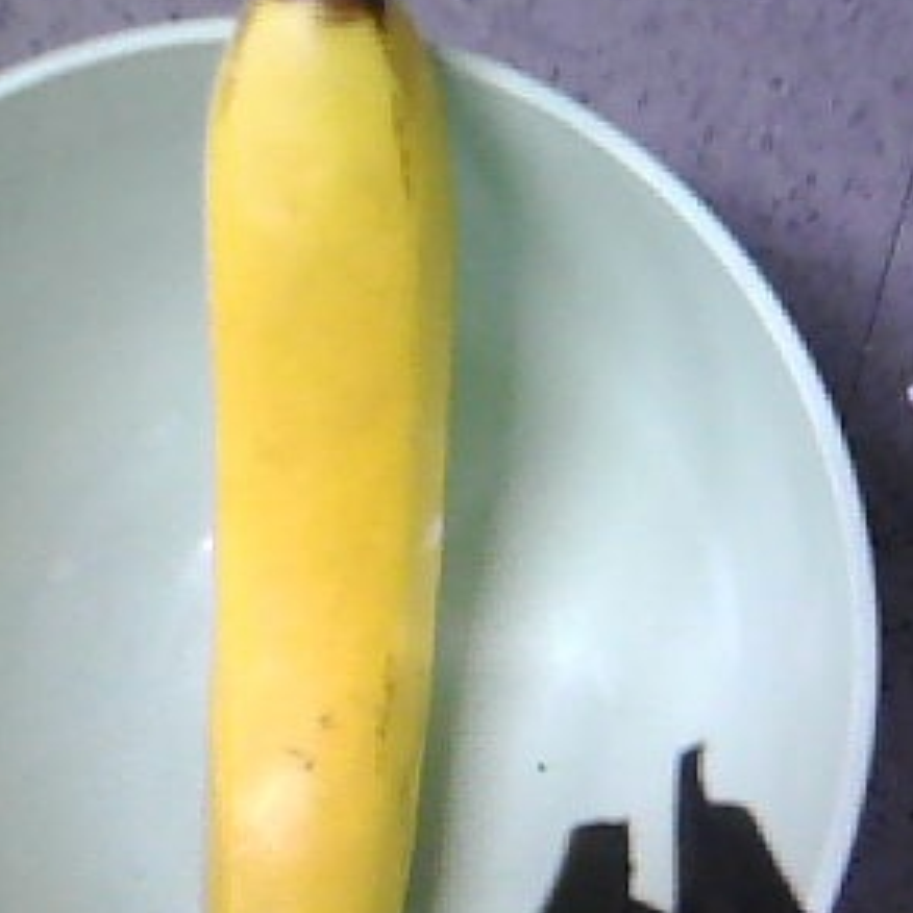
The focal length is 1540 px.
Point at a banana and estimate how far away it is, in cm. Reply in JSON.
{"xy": [329, 173], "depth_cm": 22.0}
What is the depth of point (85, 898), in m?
0.287
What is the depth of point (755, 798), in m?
0.248
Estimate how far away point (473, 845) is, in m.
0.296
